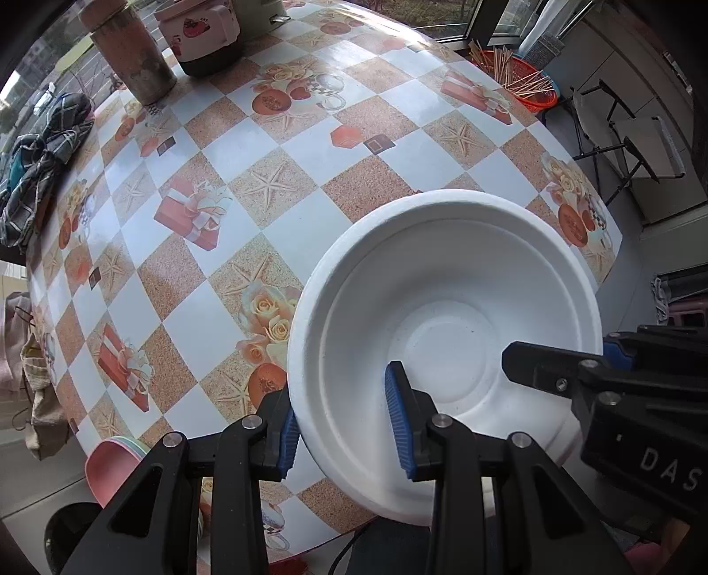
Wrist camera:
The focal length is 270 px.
Please identify which of the spot at pixel (193, 303) and the spot at pixel (375, 313) is nearest the camera. Tell me briefly.
The spot at pixel (375, 313) is nearer.
How far does the spot at pixel (402, 424) sit from the spot at pixel (304, 84)? Tell me briefly.
33.9 cm
From the camera's point of view, which is nearer: the spot at pixel (365, 377) or the spot at pixel (533, 151)? Tell me briefly.
The spot at pixel (365, 377), I think.
Who is nearer to the camera, the spot at pixel (304, 84) or the spot at pixel (402, 424)? Tell me briefly.
Should be the spot at pixel (402, 424).
Quick one: depth of the spot at pixel (265, 107)? Tell me briefly.
Roughly 23.6 cm from the viewpoint.
Can you measure the spot at pixel (375, 313) to the spot at pixel (265, 107)? Tell me briefly.
Approximately 27.1 cm.
how far is the spot at pixel (365, 377) from the spot at pixel (533, 151) in real life
Tell me briefly.
About 32.6 cm apart.
